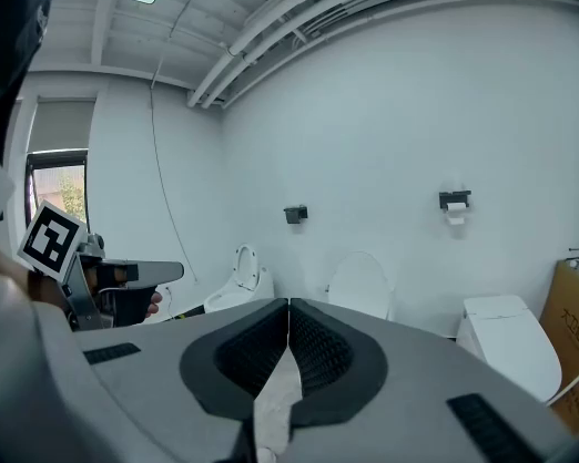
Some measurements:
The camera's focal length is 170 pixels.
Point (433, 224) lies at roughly 835mm from the camera.
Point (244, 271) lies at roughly 1580mm from the camera.
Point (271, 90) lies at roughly 1355mm from the camera.
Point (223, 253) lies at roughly 2066mm from the camera.
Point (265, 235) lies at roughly 1777mm from the camera.
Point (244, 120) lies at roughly 1671mm from the camera.
